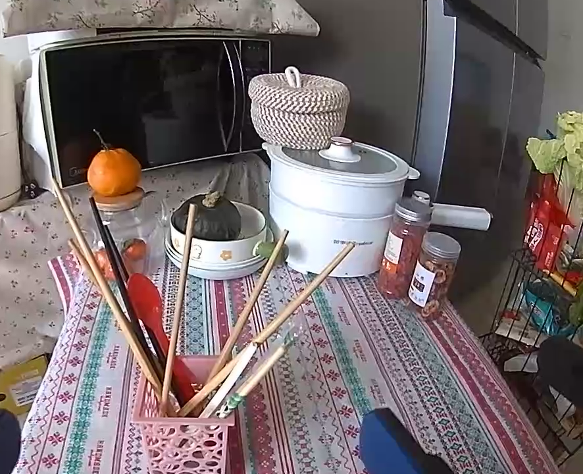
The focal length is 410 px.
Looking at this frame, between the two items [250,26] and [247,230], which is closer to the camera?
[247,230]

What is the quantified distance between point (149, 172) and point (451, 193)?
24.41 inches

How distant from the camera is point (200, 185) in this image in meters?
0.82

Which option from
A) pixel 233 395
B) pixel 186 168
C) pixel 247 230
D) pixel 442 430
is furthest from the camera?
pixel 186 168

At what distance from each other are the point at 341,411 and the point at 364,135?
62.6cm

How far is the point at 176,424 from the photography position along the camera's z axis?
0.843ft

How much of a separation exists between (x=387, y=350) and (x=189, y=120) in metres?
0.52

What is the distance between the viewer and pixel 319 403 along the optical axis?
0.41 m

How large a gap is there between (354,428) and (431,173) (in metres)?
0.55

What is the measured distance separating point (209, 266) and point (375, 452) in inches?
19.50

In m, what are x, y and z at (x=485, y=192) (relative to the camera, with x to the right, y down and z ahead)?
(0.529, -0.133, 0.999)

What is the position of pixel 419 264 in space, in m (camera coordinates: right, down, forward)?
(0.184, 0.034, 0.558)

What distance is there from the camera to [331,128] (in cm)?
62.8

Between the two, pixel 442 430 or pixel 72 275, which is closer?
pixel 442 430

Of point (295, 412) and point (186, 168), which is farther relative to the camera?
point (186, 168)

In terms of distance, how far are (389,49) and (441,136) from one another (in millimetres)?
204

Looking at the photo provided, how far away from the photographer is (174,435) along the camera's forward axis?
26.7 centimetres

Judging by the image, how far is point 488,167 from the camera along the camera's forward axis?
95.8cm

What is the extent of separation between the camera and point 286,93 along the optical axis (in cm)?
58.3

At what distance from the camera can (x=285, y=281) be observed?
24.37 inches

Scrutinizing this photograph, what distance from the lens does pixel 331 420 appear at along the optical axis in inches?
15.51

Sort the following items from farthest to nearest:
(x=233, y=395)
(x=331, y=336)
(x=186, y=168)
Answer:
1. (x=186, y=168)
2. (x=331, y=336)
3. (x=233, y=395)

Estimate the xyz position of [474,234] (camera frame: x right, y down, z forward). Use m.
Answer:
(0.516, -0.023, 1.055)
